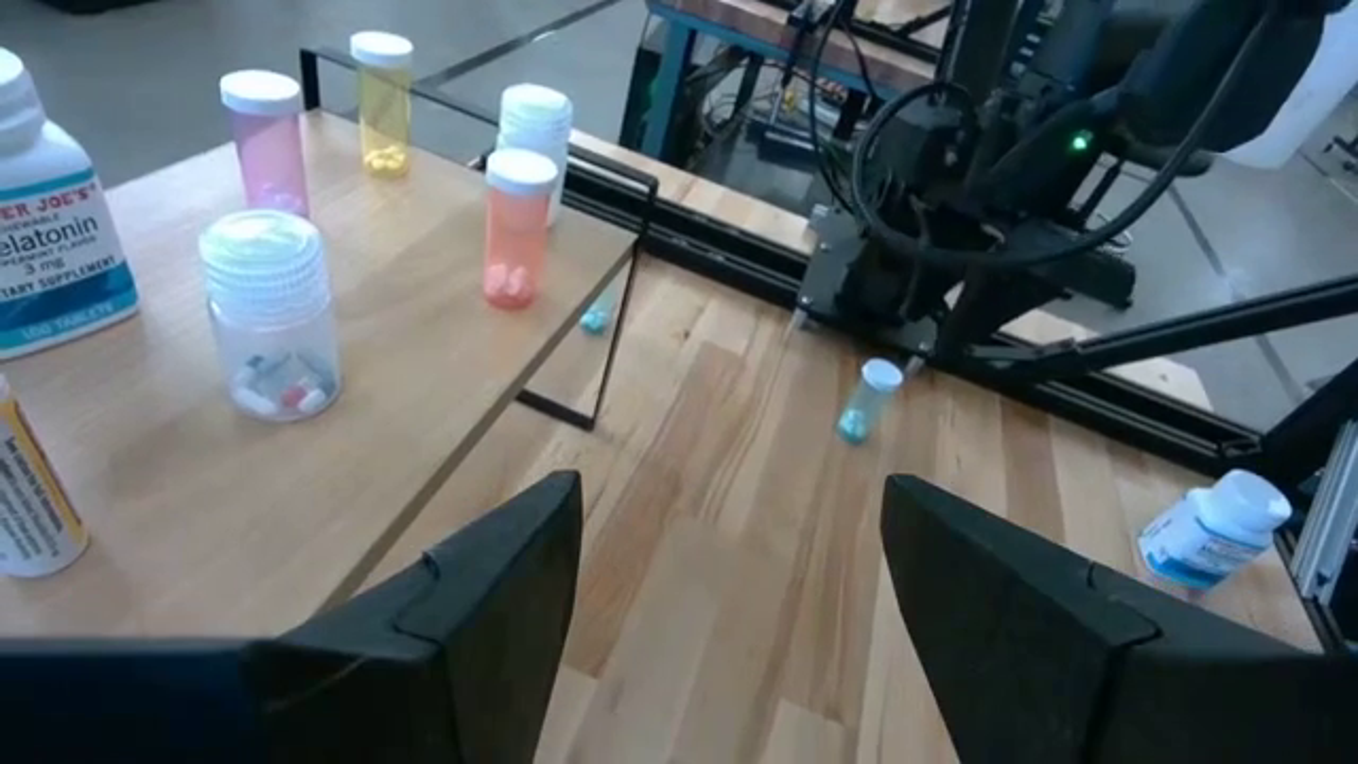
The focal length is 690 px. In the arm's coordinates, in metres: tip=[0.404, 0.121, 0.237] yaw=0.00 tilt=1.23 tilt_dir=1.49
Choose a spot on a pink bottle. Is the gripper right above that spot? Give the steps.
Pink bottle: pixel (262, 94)
Going straight down, the gripper lands: below the picture
Offset right in the picture ≈ -0.167 m
Offset up in the picture ≈ 0.195 m
Picture right, in the arm's axes = (cos(yaw), sin(yaw)) = (cos(0.00), sin(0.00)) = (1.000, 0.000)
Picture up, in the arm's axes = (-sin(yaw), cos(yaw)) = (0.000, 1.000)
Move = offset right × picture right + offset up × picture up = -0.167 × (1.000, 0.000) + 0.195 × (0.000, 1.000) = (-0.167, 0.195) m
Goal = tip + move = (0.404, 0.121) + (-0.167, 0.195) = (0.237, 0.316) m
Length of the move = √((-0.167)² + 0.195²) = 0.257 m
Lined up (within 0.02 m)? 0.257 ≥ 0.02, so no
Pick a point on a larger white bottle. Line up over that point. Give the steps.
Larger white bottle: pixel (68, 289)
Going straight down, the gripper lands: below the picture
Offset right in the picture ≈ -0.194 m
Offset up in the picture ≈ 0.113 m
Picture right, in the arm's axes = (cos(yaw), sin(yaw)) = (cos(0.00), sin(0.00)) = (1.000, 0.000)
Picture up, in the arm's axes = (-sin(yaw), cos(yaw)) = (0.000, 1.000)
Move = offset right × picture right + offset up × picture up = -0.194 × (1.000, 0.000) + 0.113 × (0.000, 1.000) = (-0.194, 0.113) m
Goal = tip + move = (0.404, 0.121) + (-0.194, 0.113) = (0.210, 0.234) m
Length of the move = √((-0.194)² + 0.113²) = 0.225 m
Lined up before the move (within 0.02 m)? 0.225 ≥ 0.02, so no
